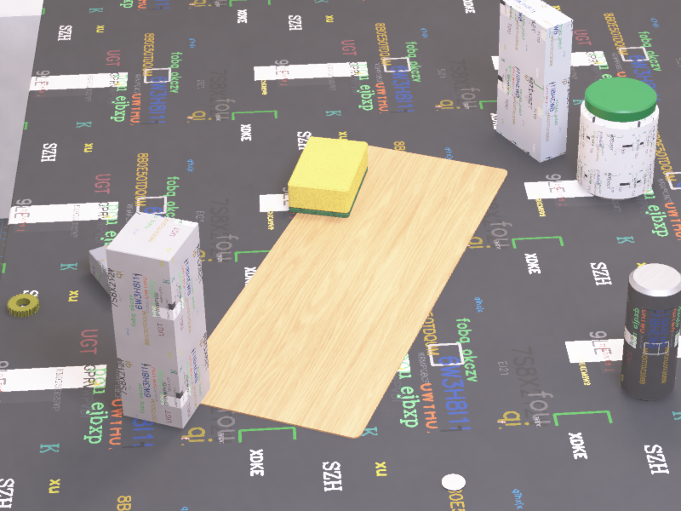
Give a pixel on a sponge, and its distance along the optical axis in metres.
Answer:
(328, 177), 2.156 metres

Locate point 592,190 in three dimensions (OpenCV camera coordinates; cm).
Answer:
(28.9, -7.4, 217.7)

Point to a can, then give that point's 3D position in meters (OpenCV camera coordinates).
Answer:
(651,332), at (0.298, 0.074, 1.825)

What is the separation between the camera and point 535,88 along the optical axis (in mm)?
2207

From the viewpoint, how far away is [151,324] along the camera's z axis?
5.878 ft

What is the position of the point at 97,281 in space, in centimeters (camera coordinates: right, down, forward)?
(-26.4, 2.8, 206.5)

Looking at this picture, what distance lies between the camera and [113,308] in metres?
1.797

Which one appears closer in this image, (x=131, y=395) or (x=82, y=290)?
(x=131, y=395)

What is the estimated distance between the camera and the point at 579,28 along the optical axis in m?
2.527

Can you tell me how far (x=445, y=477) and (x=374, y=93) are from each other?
0.736 m

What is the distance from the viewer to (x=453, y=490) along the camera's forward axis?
5.814 ft

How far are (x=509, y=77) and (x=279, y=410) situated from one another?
58.2 centimetres

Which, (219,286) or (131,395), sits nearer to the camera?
(131,395)

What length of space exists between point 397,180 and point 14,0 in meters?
1.428

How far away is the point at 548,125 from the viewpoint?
222.6 cm

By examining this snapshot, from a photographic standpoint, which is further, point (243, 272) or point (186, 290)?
point (243, 272)

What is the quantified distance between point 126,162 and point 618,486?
784 mm

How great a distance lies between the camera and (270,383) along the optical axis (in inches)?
75.17

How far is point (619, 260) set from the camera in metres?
2.080
